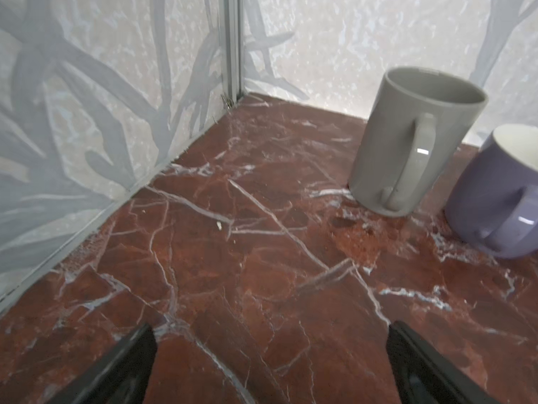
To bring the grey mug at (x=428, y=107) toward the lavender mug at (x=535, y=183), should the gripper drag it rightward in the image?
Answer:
yes
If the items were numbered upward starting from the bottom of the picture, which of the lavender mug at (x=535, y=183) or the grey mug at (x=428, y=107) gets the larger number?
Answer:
the grey mug
